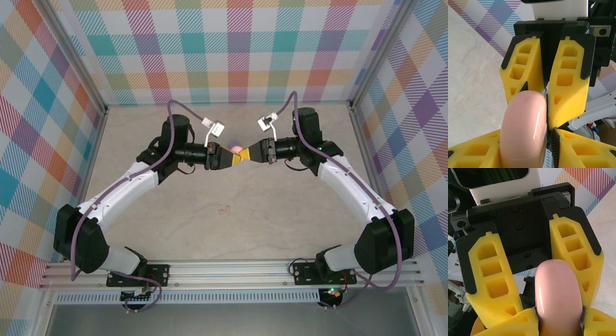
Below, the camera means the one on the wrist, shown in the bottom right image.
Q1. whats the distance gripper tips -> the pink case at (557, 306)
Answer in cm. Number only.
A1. 1.9

